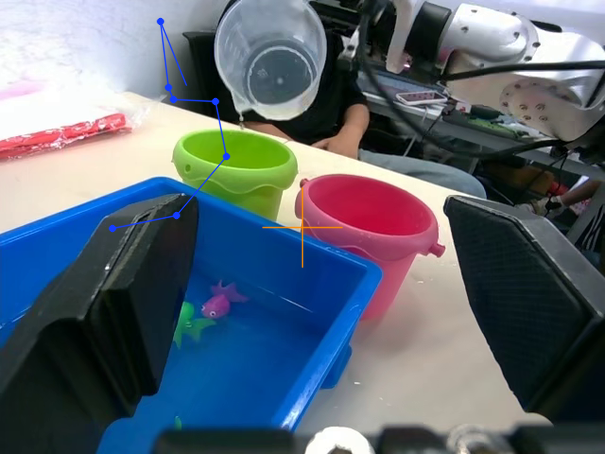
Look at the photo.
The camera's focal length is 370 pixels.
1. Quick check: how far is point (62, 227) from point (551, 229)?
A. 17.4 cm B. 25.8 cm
B
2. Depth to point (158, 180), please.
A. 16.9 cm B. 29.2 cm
B
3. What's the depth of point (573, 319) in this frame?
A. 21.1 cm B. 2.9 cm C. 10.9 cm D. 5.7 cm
D
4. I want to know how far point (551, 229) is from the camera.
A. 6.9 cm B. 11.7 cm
A
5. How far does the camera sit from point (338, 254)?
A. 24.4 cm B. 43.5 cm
A
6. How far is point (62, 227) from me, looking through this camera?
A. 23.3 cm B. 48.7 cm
A
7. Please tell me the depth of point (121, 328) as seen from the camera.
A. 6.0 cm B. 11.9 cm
A
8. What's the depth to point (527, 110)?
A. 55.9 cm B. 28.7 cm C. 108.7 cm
B
